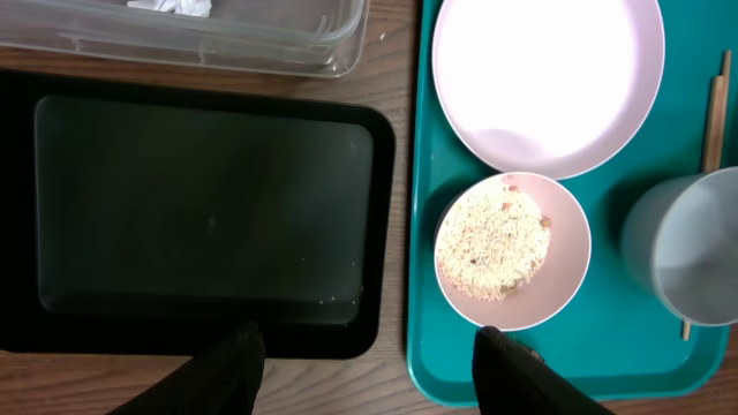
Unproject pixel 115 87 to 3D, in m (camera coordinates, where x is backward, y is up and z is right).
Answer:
(-0.254, 0.084, -0.174)

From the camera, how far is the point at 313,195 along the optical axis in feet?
0.976

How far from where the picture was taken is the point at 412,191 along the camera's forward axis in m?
0.295

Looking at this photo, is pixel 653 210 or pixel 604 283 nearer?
pixel 653 210

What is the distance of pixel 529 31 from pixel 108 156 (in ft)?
1.107

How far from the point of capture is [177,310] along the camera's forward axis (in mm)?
299

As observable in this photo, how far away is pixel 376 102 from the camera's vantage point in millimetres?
296

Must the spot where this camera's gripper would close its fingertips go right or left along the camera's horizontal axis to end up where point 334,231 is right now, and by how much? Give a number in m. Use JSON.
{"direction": "left", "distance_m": 0.028}

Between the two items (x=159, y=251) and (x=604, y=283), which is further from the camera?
(x=604, y=283)

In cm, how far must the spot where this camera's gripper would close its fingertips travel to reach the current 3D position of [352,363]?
25.1

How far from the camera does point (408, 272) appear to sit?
320 millimetres

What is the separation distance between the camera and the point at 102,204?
28.0 centimetres

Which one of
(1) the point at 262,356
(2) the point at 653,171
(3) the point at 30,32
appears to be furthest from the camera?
(2) the point at 653,171

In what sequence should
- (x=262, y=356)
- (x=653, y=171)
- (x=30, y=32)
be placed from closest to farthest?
1. (x=262, y=356)
2. (x=30, y=32)
3. (x=653, y=171)

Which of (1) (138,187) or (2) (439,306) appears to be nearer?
(1) (138,187)

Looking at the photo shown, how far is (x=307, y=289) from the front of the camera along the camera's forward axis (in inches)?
12.13

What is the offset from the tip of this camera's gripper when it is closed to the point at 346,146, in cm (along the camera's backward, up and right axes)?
(-20.0, 8.2, -1.8)

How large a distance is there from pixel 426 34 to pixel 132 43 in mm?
213

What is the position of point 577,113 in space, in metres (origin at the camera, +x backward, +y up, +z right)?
(-0.308, 0.079, 0.171)

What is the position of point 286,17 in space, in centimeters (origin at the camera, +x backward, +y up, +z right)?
(-27.6, 14.2, -6.2)

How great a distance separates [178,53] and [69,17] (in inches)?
2.90

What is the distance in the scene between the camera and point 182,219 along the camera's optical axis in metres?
0.289

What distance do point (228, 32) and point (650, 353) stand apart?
1.517 feet

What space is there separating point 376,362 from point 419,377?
39mm

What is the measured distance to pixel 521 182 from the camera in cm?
29.1

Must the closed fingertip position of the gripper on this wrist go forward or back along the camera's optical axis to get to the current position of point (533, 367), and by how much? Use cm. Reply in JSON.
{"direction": "back", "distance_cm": 2.6}

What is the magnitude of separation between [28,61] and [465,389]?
42.9 centimetres
